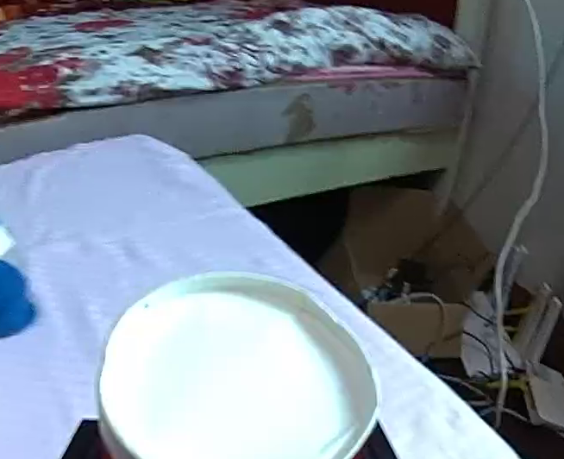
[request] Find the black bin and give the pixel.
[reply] This photo doesn't show any black bin.
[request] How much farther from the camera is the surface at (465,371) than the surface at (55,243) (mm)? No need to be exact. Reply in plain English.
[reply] Depth difference is 520 millimeters.
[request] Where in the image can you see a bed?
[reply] (67,72)
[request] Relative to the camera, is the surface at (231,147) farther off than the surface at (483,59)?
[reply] No.
